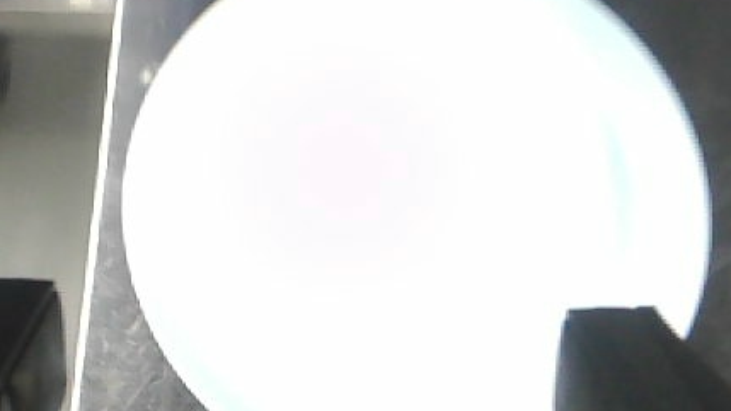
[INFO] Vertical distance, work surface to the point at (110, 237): 0.0 cm
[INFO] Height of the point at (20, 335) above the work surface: 18.3 cm
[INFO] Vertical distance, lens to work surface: 28.5 cm
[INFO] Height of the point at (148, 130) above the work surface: 1.8 cm
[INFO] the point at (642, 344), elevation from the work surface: 18.0 cm
